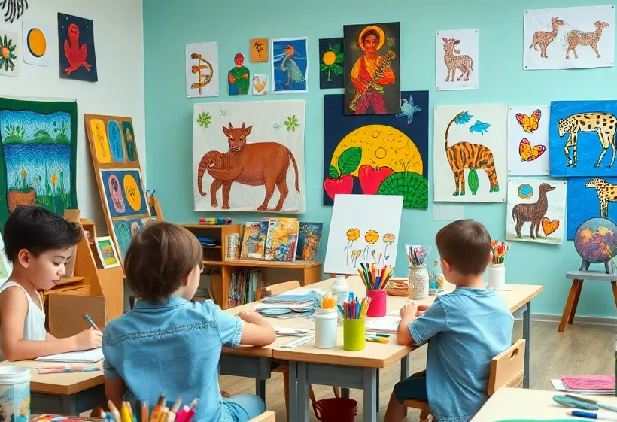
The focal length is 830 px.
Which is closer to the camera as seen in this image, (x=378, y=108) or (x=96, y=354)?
(x=96, y=354)

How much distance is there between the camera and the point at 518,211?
21.4 ft

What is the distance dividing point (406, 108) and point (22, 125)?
9.86ft

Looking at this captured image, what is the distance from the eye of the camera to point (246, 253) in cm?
712

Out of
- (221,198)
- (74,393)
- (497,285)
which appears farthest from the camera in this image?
(221,198)

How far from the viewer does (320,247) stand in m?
7.13

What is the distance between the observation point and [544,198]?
644 cm

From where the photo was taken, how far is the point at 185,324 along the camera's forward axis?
220 centimetres

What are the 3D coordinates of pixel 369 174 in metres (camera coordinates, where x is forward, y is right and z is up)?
(6.94, 0.51, 0.30)

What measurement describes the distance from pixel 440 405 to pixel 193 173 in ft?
16.6

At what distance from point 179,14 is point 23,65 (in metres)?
1.80

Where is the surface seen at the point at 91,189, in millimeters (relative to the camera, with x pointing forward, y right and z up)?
(7016, -1833, 185)

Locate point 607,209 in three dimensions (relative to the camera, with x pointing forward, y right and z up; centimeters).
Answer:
(626, 226, 1)

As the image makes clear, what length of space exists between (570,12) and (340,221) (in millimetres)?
2411

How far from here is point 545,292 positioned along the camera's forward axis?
21.3 feet

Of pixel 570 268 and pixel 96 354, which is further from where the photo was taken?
pixel 570 268

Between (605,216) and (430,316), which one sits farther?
(605,216)

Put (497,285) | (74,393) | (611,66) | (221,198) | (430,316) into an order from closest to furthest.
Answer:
(74,393)
(430,316)
(497,285)
(611,66)
(221,198)

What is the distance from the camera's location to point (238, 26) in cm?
739

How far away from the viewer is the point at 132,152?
7.43 m

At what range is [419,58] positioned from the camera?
22.2 feet

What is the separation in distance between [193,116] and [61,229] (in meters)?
4.95

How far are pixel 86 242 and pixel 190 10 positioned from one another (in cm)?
251
